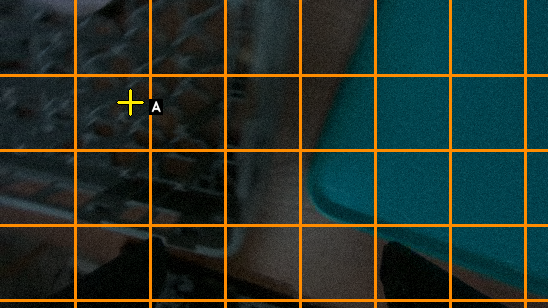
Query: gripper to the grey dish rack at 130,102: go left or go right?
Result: Left
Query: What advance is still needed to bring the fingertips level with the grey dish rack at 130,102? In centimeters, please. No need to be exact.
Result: 23 centimetres
